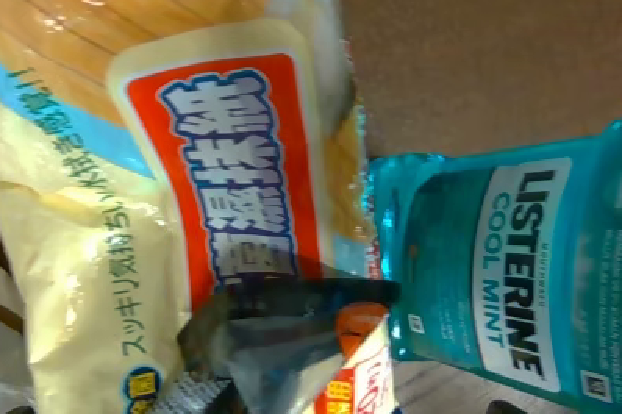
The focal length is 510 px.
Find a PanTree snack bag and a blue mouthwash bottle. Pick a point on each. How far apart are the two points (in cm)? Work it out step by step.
PanTree snack bag: at (147, 88), depth ≈ 12.5 cm
Blue mouthwash bottle: at (571, 249), depth ≈ 11.4 cm
Difference in the image plane ≈ 10.6 cm
Depth difference = 12.5 − 11.4 = 1.1 cm
Straight-line distance = √(difference in the image plane² + depth difference²) = √(10.6² + 1.1²) = 10.7 cm
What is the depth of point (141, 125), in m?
0.133
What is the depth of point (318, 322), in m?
0.134
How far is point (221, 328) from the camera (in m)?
0.131
